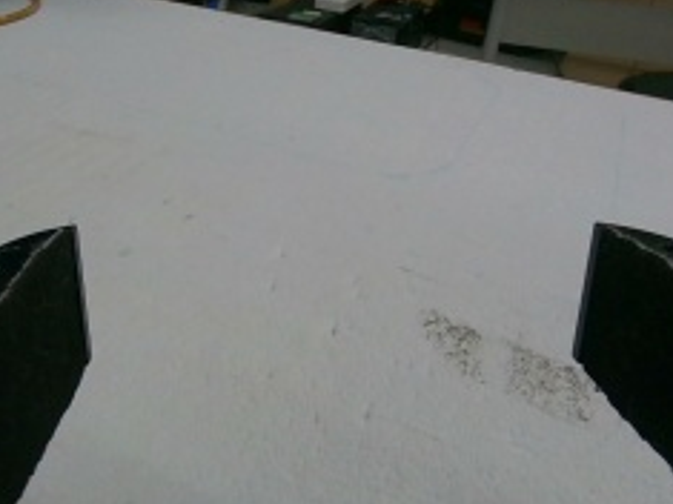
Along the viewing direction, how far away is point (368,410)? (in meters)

0.169 meters

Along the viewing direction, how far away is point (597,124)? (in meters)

0.360 meters

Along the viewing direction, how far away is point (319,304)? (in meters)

0.203 meters

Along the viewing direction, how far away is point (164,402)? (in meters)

0.162 meters

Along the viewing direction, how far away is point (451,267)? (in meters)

0.229 meters

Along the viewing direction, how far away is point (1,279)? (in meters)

0.074 meters

